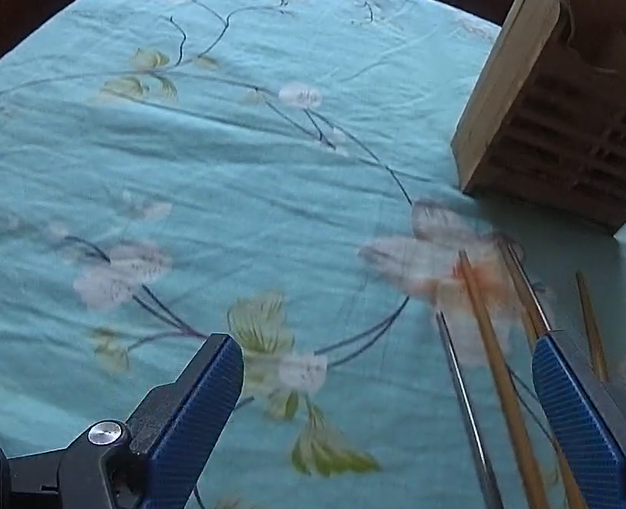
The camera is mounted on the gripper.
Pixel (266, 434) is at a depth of 0.17 meters.
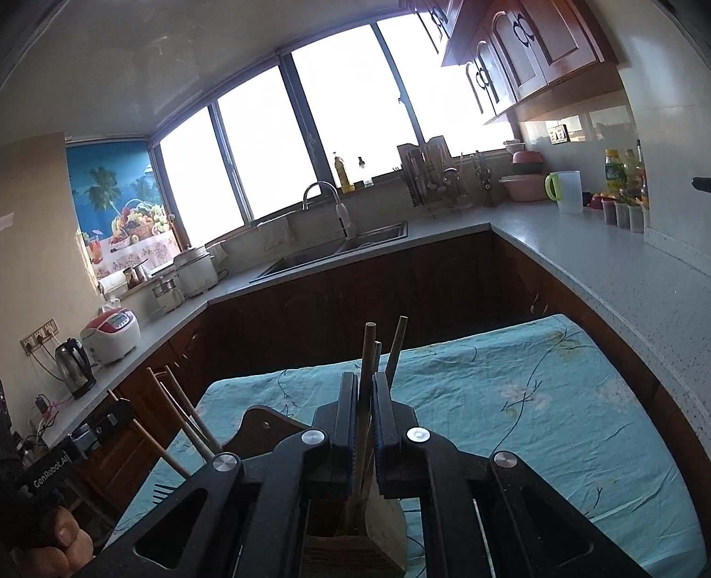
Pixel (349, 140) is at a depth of 1.68 meters.
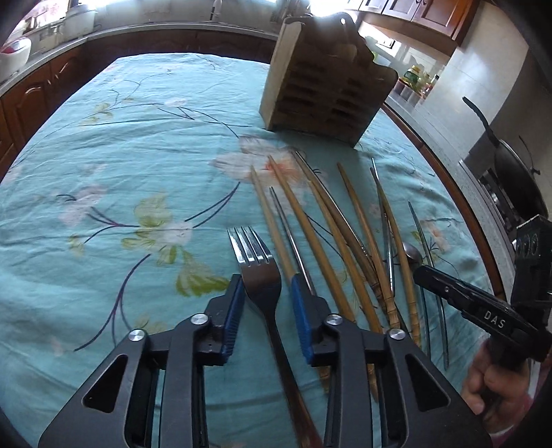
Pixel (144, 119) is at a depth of 0.19 meters.
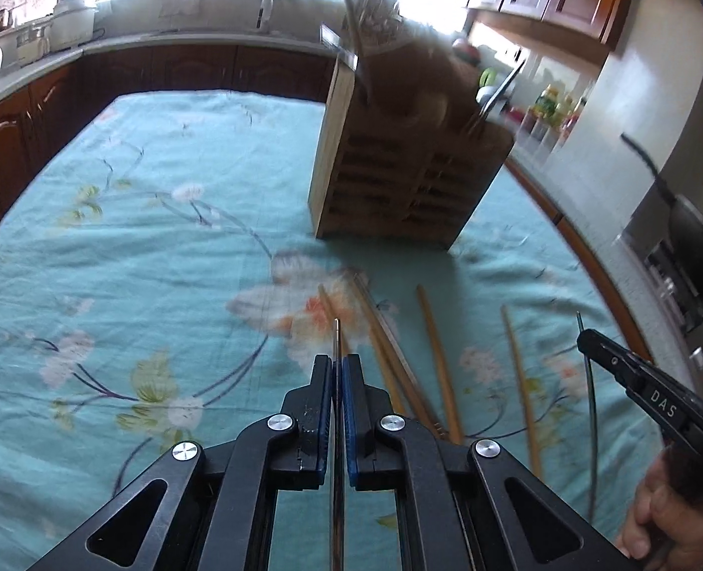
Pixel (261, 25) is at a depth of 1.05 meters.
